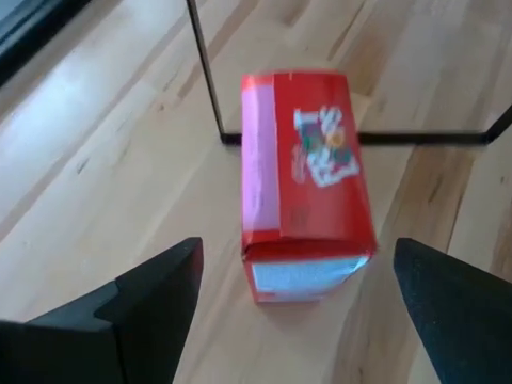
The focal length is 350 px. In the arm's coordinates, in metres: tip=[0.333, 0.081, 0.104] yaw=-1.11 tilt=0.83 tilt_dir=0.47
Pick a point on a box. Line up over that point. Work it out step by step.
Box: pixel (308, 239)
Spot straight below the gripper: (304, 255)
Error right in the image ≈ 0.000 m
Error up in the image ≈ 0.003 m
Image right, in the arm's axes = (cos(yaw), sin(yaw)) = (cos(-1.11), sin(-1.11)) = (0.445, -0.896)
Image up, in the arm's axes = (-sin(yaw), cos(yaw)) = (0.896, 0.445)
Move = error right × image right + error up × image up = 0.000 × (0.445, -0.896) + 0.003 × (0.896, 0.445) = (0.003, 0.001) m
New position = tip + move = (0.333, 0.081) + (0.003, 0.001) = (0.336, 0.082) m
Distance to move = √(0.003² + 0.001²) = 0.003 m
Already lined up (within 0.02 m)? 0.003 < 0.02, so yes
